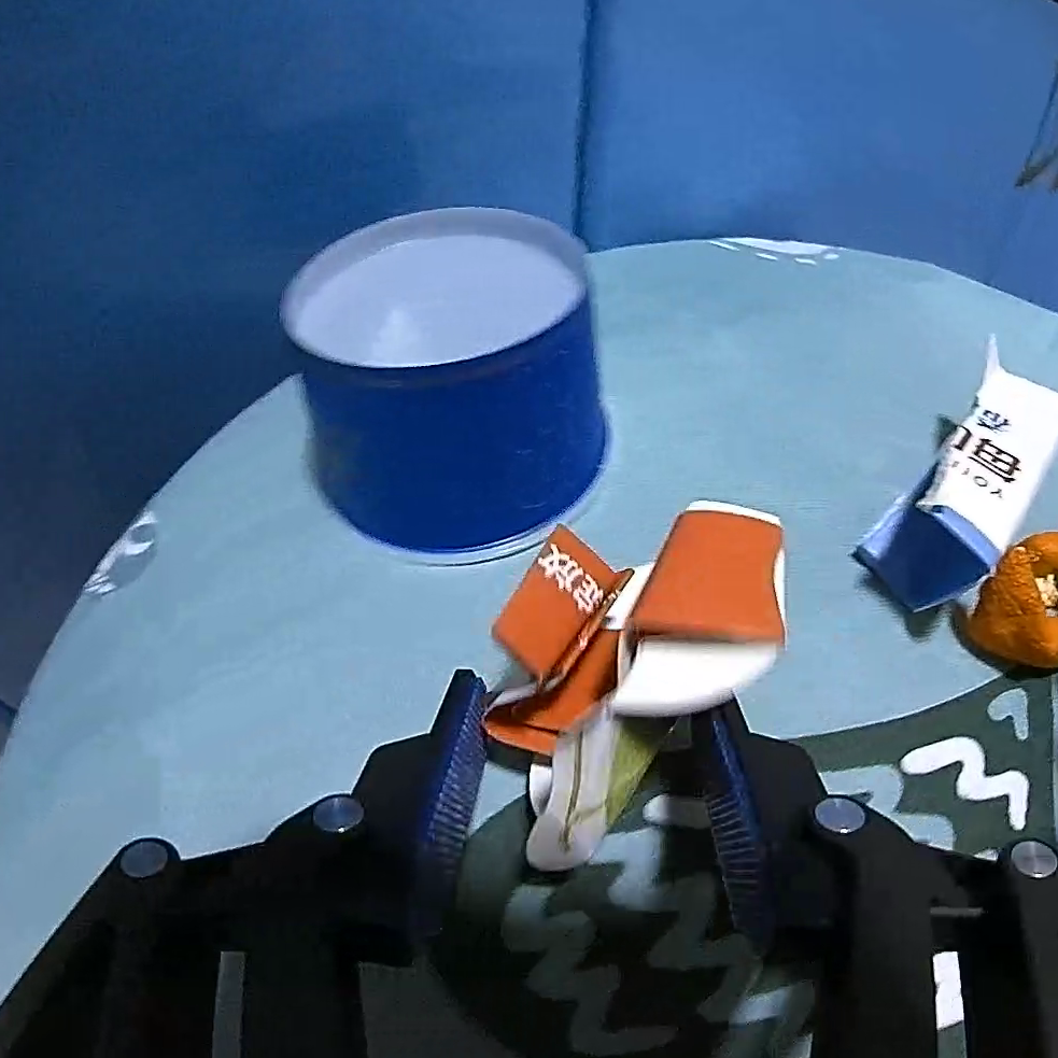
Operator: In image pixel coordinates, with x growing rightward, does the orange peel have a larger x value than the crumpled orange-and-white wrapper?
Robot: yes
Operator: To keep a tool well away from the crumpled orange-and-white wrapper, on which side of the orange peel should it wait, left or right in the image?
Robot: right
